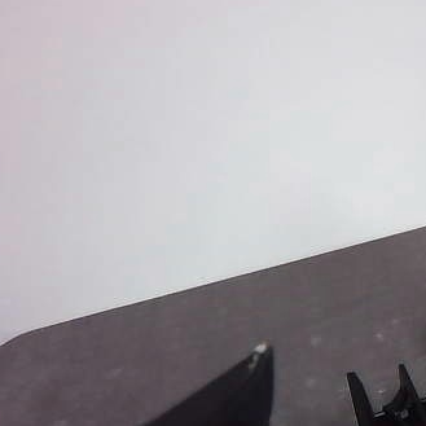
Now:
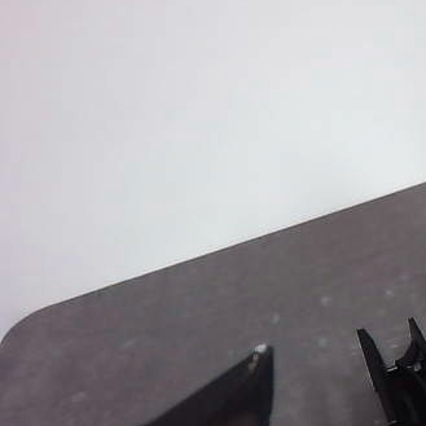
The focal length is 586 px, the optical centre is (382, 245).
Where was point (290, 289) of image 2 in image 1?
[281, 327]
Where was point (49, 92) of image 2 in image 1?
[58, 119]
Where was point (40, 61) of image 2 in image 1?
[52, 89]
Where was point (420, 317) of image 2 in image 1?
[409, 363]
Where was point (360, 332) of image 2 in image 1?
[350, 375]
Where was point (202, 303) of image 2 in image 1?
[191, 336]
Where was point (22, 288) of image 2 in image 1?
[11, 310]
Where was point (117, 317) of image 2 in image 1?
[104, 345]
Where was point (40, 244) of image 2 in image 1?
[34, 267]
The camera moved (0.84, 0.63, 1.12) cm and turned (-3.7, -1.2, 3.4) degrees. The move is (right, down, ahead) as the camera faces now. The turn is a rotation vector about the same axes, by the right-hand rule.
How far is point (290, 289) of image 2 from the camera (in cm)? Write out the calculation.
Match in image 1: (281, 327)
Lens distortion: small
Corrected for the turn = (281, 327) rotated by (3.7, 1.2, -3.4) degrees = (298, 294)
Parallax in x = 298 - 290 = 8 px, too small to triangulate
Estimated depth ≈ 76.4 cm
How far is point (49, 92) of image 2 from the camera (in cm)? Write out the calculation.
Match in image 1: (58, 119)
Lens distortion: small
Corrected for the turn = (58, 119) rotated by (3.7, 1.2, -3.4) degrees = (61, 100)
Parallax in x = 61 - 49 = 12 px
Pixels from centre = 61 - 382 = -321 px
Depth = (focal length * move right - pixels from centre * move ahead) / parallax = (586 * 0.84 - (-321) * 1.12) / 12 = (492.24 - (-359.52)) / 12 = 851.76 / 12 = 71.0 cm
